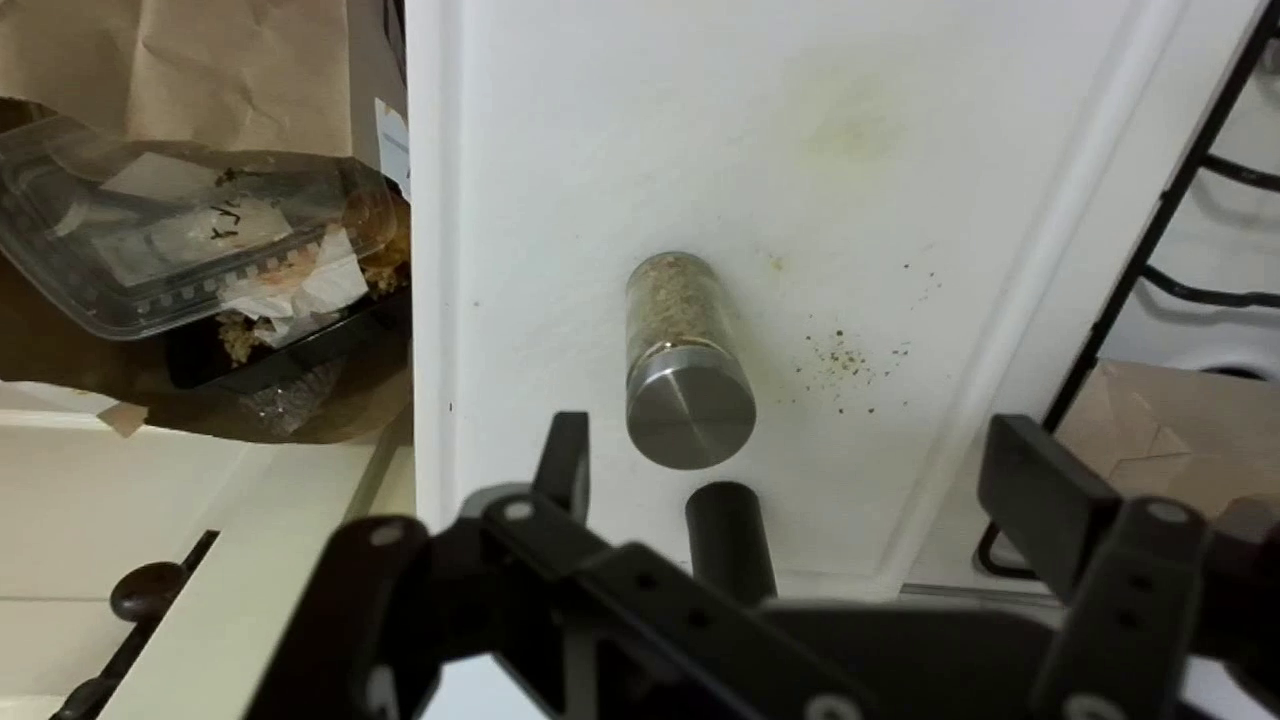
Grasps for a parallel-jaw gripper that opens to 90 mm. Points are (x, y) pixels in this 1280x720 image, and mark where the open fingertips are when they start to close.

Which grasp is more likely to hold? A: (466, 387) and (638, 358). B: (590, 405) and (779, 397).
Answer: B

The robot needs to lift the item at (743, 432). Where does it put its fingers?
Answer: [[597, 383], [772, 361]]

